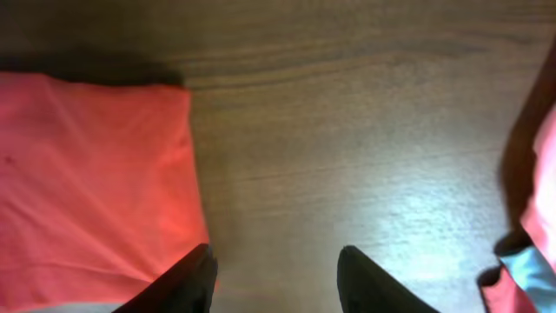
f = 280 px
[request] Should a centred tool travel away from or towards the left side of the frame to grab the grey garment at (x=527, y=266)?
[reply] away from
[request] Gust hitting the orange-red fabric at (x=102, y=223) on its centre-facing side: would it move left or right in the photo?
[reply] left
